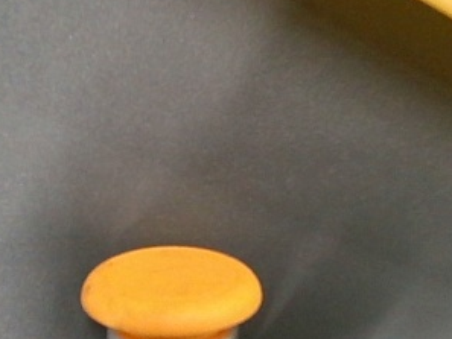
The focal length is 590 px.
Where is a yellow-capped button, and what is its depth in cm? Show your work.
Pixel: (169, 298)
Opposite edges: (81, 298), (261, 298)
Apparent size = 261 − 81 = 180 px
True size ≈ 3.9 cm
Depth = focal length × true size / apparent size = 590 × 3.9 / 180 = 12.8 cm
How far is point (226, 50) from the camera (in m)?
0.13
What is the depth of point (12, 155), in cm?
13.4
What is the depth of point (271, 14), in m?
0.13
